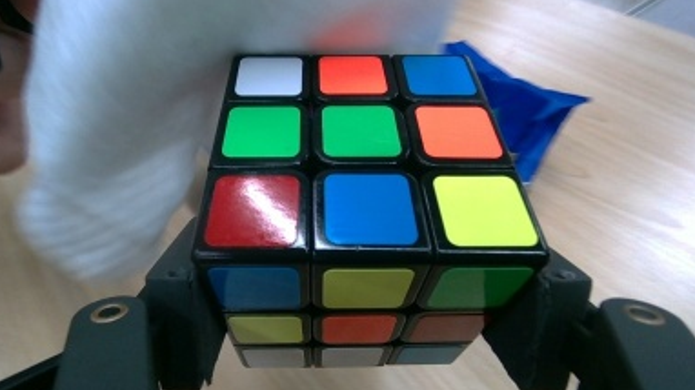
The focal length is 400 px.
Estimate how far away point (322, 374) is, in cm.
15.9
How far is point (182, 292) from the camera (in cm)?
6.8
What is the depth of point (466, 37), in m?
0.344
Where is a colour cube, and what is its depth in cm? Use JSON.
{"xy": [368, 245], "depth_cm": 6.7}
